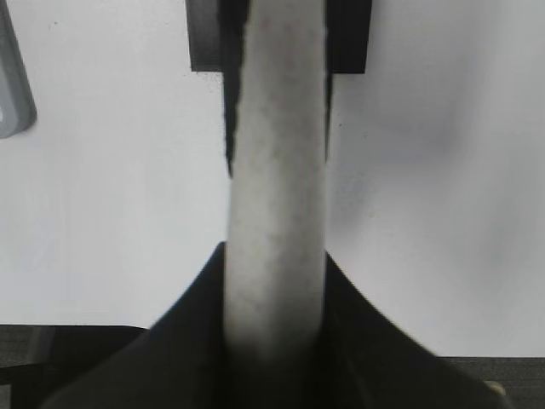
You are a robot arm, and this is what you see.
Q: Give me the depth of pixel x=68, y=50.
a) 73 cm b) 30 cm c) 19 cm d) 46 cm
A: c
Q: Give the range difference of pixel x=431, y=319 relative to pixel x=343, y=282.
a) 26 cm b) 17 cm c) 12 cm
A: b
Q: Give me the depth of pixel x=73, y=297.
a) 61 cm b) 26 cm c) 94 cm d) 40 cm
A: b
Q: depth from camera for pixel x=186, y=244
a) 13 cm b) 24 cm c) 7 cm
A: b
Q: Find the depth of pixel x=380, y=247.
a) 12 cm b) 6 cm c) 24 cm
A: c
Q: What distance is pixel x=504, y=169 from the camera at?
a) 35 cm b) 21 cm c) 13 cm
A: b
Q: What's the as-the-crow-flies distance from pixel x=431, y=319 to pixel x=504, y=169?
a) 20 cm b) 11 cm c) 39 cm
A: b
